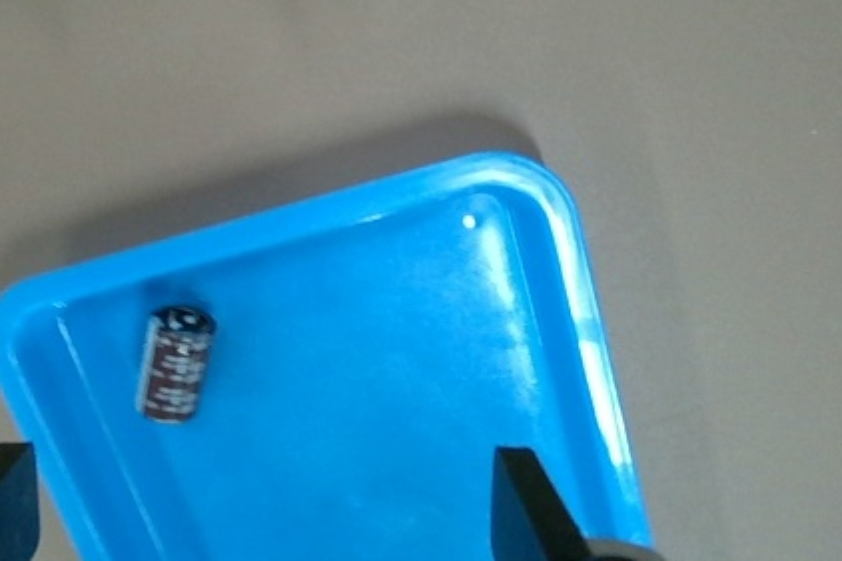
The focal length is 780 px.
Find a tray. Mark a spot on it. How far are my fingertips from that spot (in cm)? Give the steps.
Where the fingertips would meet: at (265, 488), depth ≈ 16.4 cm
Tray: at (412, 328), depth ≈ 35.6 cm
Ahead = object depth - fingertip depth = 35.6 - 16.4 = 19.2 cm
Right of the fingertips ≈ 5.6 cm
Down from the fingertips ≈ -0.1 cm
Distance = √(ahead² + right² + down²) = √(19.2² + 5.6² + (-0.1)²) = 20.0 cm
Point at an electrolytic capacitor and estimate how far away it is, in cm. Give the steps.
Position in the image: (180, 332)
Opposite edges: (159, 419), (187, 306)
Size in the image = √((187 - 159)² + (419 - 306)²) = 116 px
Physical size ≈ 5.1 cm
Distance from the camera = focal length × physical size / size in the image = 780 × 5.1 / 116 = 34.3 cm
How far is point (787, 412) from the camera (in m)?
0.362
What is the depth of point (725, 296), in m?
0.347
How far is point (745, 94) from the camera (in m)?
0.321
